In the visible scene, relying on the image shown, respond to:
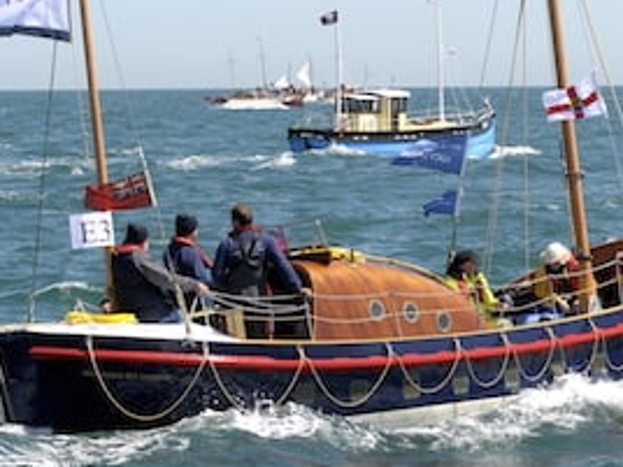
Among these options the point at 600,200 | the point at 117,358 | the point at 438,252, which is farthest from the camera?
the point at 600,200

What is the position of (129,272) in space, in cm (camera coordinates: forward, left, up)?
(2107, 217, -46)

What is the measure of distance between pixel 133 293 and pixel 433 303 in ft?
12.4

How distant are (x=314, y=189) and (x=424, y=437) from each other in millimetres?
46191

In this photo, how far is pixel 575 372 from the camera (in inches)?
894

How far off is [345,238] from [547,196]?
1791 cm

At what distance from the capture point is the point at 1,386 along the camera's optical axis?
812 inches

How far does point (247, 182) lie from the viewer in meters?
73.3

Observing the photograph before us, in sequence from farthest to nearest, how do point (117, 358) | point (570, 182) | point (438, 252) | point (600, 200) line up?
1. point (600, 200)
2. point (438, 252)
3. point (570, 182)
4. point (117, 358)

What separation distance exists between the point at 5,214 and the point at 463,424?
3603 centimetres

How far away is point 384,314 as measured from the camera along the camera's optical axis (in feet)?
71.4

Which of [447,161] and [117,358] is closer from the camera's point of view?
[117,358]

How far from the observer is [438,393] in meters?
21.9

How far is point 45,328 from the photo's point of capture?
20088 mm

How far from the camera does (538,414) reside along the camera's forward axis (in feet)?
72.9

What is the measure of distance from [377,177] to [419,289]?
53.6 metres

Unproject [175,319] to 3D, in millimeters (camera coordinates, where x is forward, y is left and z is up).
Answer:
(21094, 1614, -1020)

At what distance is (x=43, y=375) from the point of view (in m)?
20.2

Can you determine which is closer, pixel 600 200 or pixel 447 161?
pixel 447 161

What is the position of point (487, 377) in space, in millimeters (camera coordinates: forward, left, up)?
(22066, -2212, -1815)

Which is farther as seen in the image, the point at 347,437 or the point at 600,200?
the point at 600,200

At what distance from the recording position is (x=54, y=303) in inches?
1335

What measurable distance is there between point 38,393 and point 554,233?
30.3 meters
